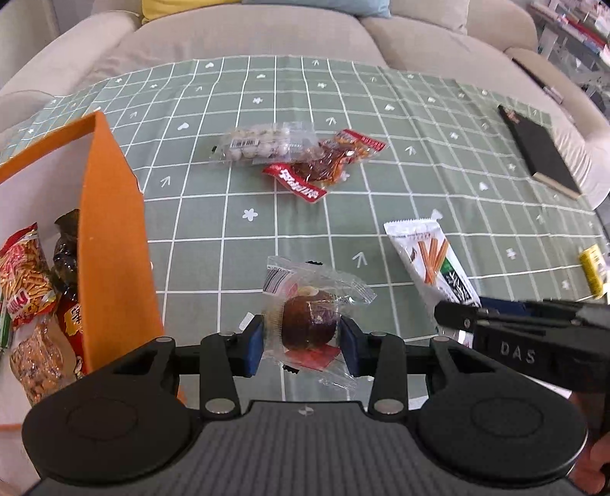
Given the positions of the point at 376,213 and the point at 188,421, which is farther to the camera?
the point at 376,213

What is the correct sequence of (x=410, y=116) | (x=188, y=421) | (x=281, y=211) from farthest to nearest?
(x=410, y=116) → (x=281, y=211) → (x=188, y=421)

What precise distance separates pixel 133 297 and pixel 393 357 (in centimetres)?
15.9

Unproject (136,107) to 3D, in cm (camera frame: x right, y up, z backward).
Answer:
(-25.8, 21.7, -34.6)

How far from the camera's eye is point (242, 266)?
23.4 cm

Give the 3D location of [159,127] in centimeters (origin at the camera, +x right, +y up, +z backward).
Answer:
(-19.2, 16.0, -32.0)

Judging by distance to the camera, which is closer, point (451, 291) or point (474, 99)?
point (451, 291)

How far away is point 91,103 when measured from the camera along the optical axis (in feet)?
1.175

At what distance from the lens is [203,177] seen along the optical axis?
279 millimetres

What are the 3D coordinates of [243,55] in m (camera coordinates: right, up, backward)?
(-0.114, 0.355, -0.434)

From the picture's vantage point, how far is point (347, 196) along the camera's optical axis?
27.9cm

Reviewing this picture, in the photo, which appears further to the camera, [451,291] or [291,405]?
[451,291]

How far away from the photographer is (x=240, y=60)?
0.424 meters

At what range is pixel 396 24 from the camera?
0.601 meters

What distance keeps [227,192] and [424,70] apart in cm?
49.3

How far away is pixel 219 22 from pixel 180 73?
27.6 cm

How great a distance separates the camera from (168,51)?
435mm

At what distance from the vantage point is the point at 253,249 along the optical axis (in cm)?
24.3

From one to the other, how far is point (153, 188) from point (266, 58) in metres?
0.335

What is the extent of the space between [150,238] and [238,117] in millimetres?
192

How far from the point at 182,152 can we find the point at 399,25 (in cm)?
73.3

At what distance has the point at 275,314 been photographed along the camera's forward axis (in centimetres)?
13.3

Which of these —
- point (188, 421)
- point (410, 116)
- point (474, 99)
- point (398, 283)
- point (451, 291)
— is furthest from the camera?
point (474, 99)
